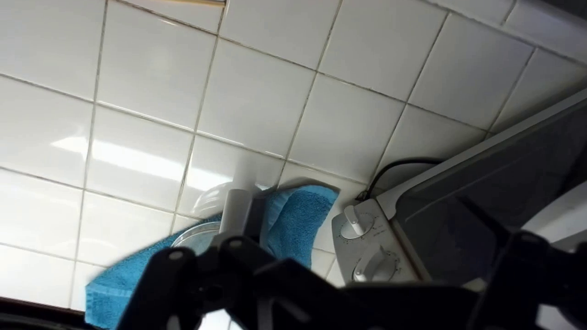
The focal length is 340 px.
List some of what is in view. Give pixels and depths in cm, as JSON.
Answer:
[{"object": "top switch", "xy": [376, 268], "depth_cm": 31.7}]

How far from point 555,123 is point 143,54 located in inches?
18.14

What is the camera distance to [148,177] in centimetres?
41.3

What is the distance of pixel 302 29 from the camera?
0.353 metres

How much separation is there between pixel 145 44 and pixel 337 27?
20.3cm

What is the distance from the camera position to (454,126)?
0.402 metres

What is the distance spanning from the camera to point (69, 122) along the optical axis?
38.3cm

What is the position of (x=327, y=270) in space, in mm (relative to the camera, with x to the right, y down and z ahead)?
(45, 146, 478)

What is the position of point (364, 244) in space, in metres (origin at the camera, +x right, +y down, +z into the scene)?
(0.072, 0.081, 0.352)

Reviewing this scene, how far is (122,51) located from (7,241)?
0.998 feet

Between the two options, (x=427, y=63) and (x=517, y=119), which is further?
(x=517, y=119)

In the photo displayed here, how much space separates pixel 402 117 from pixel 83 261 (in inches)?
17.99

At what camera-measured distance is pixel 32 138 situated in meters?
0.389

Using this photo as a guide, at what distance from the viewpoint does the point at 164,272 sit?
0.098 m

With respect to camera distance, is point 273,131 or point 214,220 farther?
point 214,220

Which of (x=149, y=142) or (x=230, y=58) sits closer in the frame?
(x=230, y=58)

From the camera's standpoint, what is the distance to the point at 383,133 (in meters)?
0.403

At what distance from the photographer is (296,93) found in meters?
0.380
